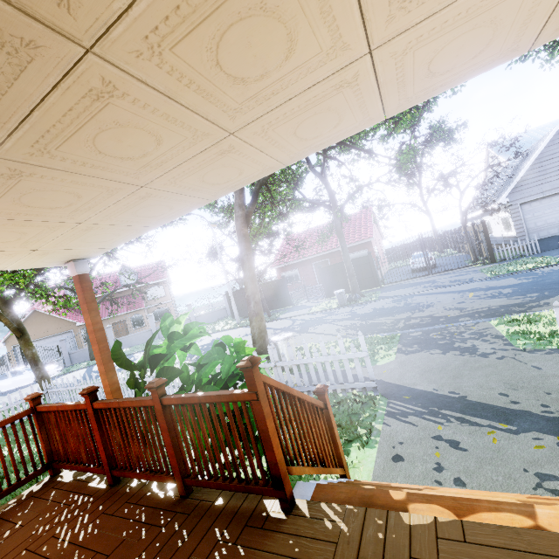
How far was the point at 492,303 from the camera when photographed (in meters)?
9.30

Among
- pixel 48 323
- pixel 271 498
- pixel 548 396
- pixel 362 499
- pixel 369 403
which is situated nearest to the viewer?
pixel 362 499

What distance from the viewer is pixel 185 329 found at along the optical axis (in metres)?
4.62

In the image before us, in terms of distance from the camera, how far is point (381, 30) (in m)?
1.45

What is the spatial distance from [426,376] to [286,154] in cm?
497

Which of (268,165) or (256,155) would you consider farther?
(268,165)

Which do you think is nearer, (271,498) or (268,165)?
(271,498)

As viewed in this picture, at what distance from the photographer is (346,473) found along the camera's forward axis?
311 centimetres

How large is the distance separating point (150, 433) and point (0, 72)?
9.15 ft

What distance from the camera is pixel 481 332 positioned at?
6.95 metres

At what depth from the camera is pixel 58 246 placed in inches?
137

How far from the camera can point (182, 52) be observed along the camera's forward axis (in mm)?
1268

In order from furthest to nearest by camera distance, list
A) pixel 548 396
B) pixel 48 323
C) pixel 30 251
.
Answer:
pixel 48 323
pixel 548 396
pixel 30 251

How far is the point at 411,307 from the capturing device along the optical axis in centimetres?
1189

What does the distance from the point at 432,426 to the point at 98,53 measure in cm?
489

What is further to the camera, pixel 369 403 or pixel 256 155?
pixel 369 403

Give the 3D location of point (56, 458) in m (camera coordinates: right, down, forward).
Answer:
(-2.87, 2.30, 3.60)

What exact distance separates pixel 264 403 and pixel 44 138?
2.16 m

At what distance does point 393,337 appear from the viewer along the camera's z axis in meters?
8.49

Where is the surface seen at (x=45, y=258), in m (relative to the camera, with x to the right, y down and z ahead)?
(-3.18, -0.29, 3.80)

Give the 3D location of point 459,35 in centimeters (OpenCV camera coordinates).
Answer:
(107, -145, 166)

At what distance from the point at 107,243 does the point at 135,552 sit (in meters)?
3.40

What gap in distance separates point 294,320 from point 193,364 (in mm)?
12750
